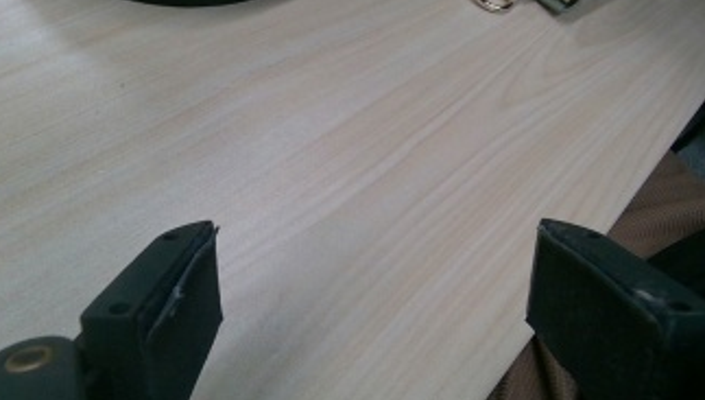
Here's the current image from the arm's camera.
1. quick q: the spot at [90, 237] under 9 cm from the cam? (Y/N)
N
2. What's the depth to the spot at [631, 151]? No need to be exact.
Estimated at 24 cm.
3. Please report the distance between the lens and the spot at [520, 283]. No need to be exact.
18 cm.
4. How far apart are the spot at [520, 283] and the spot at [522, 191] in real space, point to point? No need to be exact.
Around 4 cm.
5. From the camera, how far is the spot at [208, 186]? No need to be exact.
I'd estimate 16 cm.
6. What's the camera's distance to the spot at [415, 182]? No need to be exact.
The spot at [415, 182] sits about 19 cm away.
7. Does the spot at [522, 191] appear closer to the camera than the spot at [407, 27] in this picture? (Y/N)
Y
